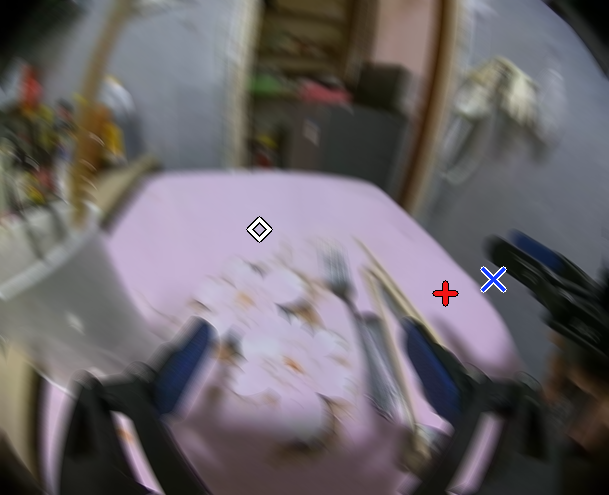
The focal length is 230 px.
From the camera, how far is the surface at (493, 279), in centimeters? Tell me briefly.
64.7 centimetres or so.

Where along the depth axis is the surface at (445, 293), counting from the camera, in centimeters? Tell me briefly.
23.6 centimetres, roughly.

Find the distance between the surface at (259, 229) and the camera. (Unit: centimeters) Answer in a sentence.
It's about 28.2 centimetres away.

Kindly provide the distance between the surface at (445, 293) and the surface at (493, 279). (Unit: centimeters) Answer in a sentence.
My estimate is 66.7 centimetres.

